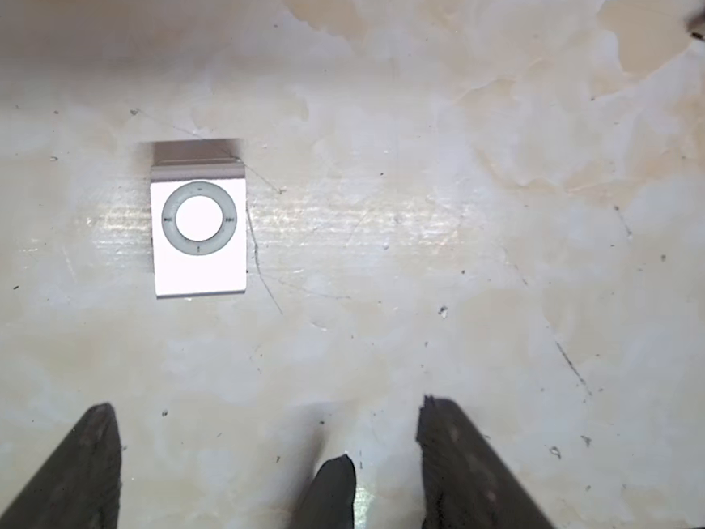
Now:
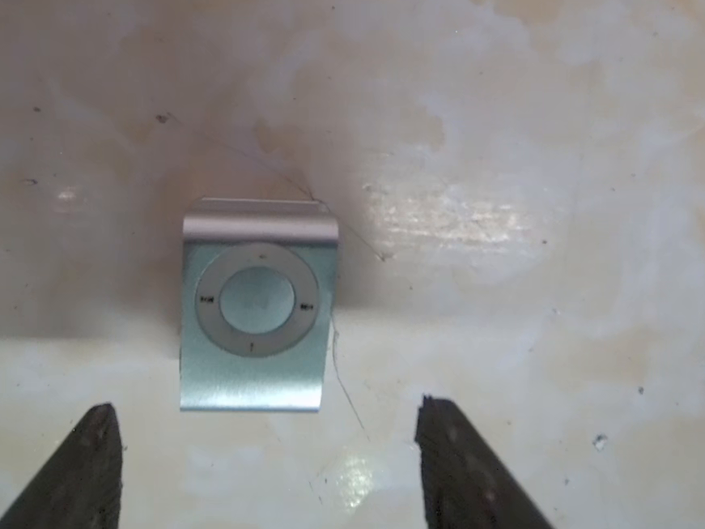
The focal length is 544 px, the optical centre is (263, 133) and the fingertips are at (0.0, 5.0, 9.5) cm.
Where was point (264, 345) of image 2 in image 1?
[206, 247]
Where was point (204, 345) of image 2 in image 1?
[168, 250]
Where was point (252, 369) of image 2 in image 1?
[199, 264]
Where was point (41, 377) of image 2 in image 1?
[64, 292]
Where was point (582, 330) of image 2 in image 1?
[416, 232]
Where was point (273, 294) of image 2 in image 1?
[208, 213]
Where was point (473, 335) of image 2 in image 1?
[346, 240]
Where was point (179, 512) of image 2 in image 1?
[162, 387]
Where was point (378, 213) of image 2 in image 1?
[273, 162]
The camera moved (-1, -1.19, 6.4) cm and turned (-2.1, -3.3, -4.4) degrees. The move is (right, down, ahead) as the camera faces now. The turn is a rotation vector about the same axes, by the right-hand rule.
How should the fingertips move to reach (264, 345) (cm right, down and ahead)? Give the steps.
Match in image 1: (206, 247)
Lens distortion: small
Without the rotation = (206, 247) rotated by (2.1, 3.3, 4.4) degrees = (230, 222)
Disparity in y = 222 - 345 = -123 px
Pixels from centre = 222 - 133 = 89 px
Depth = (focal length * move down - pixels from centre * move ahead) / disparity = (544 * (-1.19) - 89 * 6.4) / (-123) = (-647.36 - 569.6) / (-123) = -1216.96 / (-123) = 9.9 cm
Right of the camera: about 0.0 cm
Down from the camera: about 3.6 cm
From the fingertips = (right, down, depth) - fingertips = (0.0, 3.6, 9.9) - (0.0, 5.0, 9.5) = (0.0, -1.4, 0.4) cm
Between the fingers? maybe
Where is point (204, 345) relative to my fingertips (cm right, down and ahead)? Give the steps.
Match in image 1: (168, 250)
Lens distortion: small
Without the rotation = (168, 250) rotated by (2.1, 3.3, 4.4) degrees = (193, 222)
Disparity in y = 222 - 345 = -123 px
Pixels from centre = 222 - 133 = 89 px
Depth = (focal length * move down - pixels from centre * move ahead) / disparity = (544 * (-1.19) - 89 * 6.4) / (-123) = (-647.36 - 569.6) / (-123) = -1216.96 / (-123) = 9.9 cm
Right of the camera: about -1.1 cm
Down from the camera: about 3.6 cm
From the fingertips = (right, down, depth) - fingertips = (-1.1, 3.6, 9.9) - (0.0, 5.0, 9.5) = (-1.1, -1.4, 0.4) cm
Between the fingers? maybe
